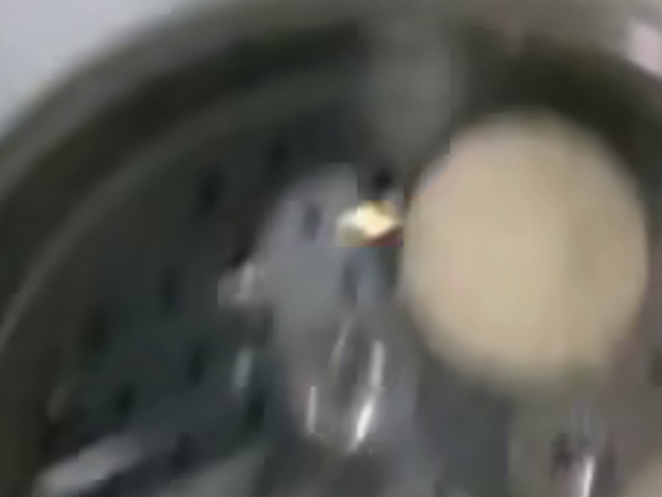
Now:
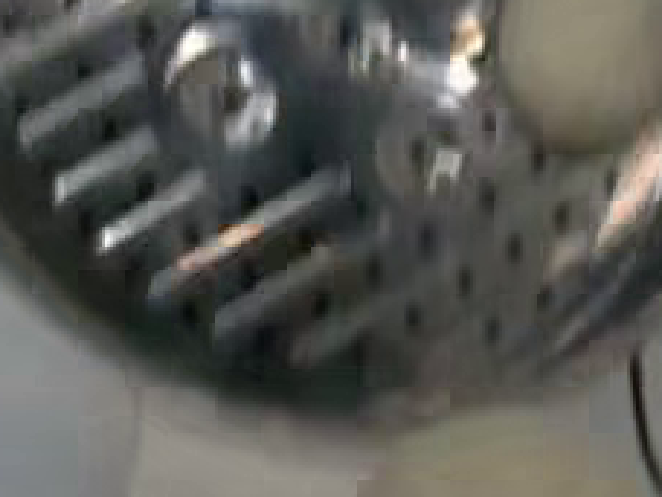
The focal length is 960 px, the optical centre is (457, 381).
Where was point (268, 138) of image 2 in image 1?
out of view
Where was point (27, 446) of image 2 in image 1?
out of view
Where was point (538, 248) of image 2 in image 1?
out of view
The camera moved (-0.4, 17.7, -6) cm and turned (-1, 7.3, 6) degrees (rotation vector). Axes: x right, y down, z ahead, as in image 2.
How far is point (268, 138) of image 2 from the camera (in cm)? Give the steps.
Same point in image 1: out of view, so can't triangulate
Depth ~ 35.3 cm
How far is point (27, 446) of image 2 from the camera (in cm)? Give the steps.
Same point in image 1: out of view, so can't triangulate
Depth ~ 46.9 cm
